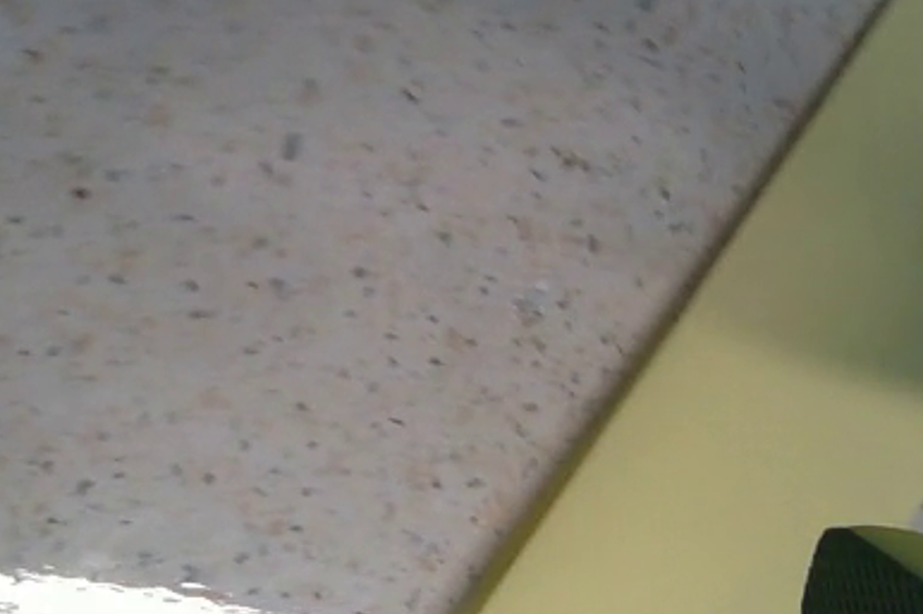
**hmm, the smooth pale-yellow paper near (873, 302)... left of my hand or right?**
Right

**how far till the fingertips are even with the smooth pale-yellow paper**
Approx. 13.2 cm

